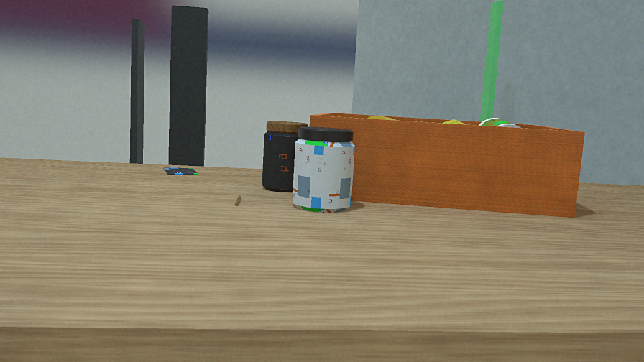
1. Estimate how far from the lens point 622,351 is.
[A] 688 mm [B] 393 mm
[B] 393 mm
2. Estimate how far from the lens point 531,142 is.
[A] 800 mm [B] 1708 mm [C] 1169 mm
[A] 800 mm
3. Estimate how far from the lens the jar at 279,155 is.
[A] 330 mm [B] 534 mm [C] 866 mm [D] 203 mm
[C] 866 mm
